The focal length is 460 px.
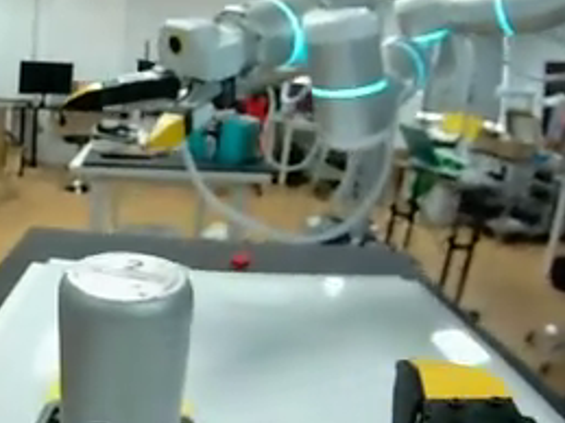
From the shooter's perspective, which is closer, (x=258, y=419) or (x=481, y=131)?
(x=258, y=419)

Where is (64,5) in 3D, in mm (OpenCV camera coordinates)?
(-2248, -2246, 4213)

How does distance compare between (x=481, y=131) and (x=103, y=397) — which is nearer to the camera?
(x=103, y=397)

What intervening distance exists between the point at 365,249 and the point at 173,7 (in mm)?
4575

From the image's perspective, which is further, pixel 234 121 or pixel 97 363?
pixel 234 121

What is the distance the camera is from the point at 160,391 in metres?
0.152

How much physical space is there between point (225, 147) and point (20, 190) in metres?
2.832

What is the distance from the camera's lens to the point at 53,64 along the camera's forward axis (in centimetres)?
408.6

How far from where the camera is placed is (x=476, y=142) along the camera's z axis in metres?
4.283

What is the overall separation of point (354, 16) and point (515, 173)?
4.073 m

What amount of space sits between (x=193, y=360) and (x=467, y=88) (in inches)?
199.76

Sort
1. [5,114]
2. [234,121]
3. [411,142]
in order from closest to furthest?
[234,121] → [411,142] → [5,114]

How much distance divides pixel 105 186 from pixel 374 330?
1.195 m

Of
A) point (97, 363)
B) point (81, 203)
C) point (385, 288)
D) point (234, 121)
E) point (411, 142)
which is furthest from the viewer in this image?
point (81, 203)

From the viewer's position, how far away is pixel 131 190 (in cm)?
377.5

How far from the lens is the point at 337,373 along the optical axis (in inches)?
18.31

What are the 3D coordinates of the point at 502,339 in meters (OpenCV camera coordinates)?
(1.212, 0.669, 2.197)

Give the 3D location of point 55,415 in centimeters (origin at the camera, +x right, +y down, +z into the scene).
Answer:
(-11.0, 11.1, 20.5)

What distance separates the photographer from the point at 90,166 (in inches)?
56.45

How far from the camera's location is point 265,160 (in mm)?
1826

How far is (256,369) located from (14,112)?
480.2cm

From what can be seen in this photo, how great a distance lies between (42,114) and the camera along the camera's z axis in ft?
14.200

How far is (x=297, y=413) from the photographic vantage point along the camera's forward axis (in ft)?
1.292
